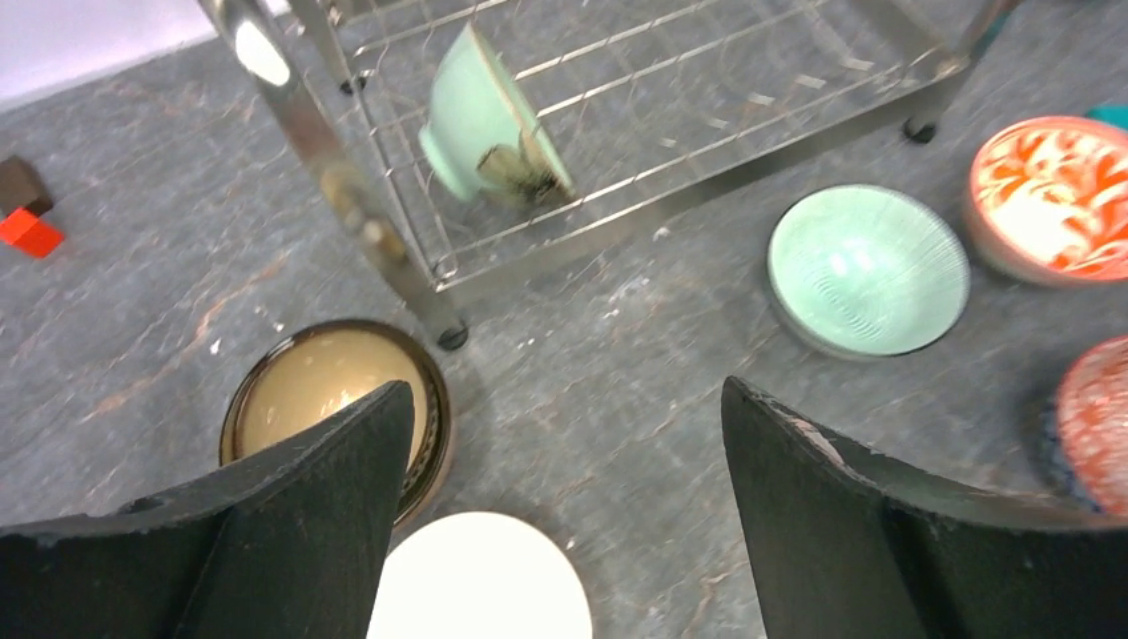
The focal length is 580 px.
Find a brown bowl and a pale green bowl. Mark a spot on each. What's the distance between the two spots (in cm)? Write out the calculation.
Brown bowl: pixel (346, 356), depth ≈ 32.4 cm
Pale green bowl: pixel (867, 258), depth ≈ 36.8 cm
Offset across the image ≈ 32.3 cm
Depth offset = 36.8 − 32.4 = 4.4 cm
Straight-line distance = √(offset across the image² + depth offset²) = √(32.3² + 4.4²) = 32.6 cm
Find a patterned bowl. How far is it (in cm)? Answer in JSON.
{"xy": [1047, 185], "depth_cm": 38.1}
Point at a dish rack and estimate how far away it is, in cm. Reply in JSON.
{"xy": [691, 93], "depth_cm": 46.4}
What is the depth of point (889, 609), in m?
0.071
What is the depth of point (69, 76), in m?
0.531
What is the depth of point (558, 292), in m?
0.405
